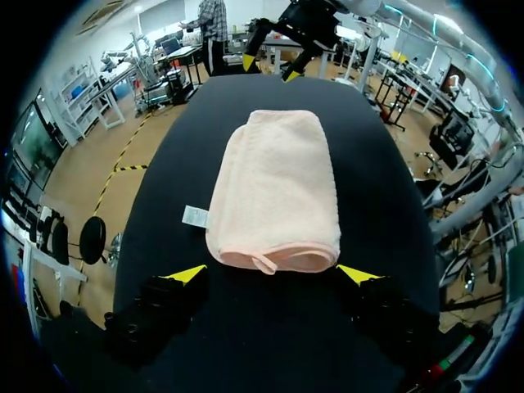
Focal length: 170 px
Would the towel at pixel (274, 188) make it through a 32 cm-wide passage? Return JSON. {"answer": true}
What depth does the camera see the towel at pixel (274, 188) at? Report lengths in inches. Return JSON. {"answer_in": 10.5}
